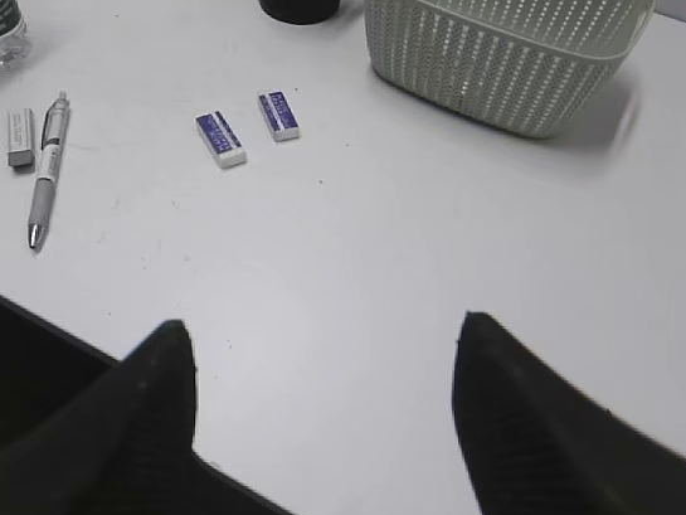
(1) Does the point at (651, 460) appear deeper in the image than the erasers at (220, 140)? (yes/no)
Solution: No
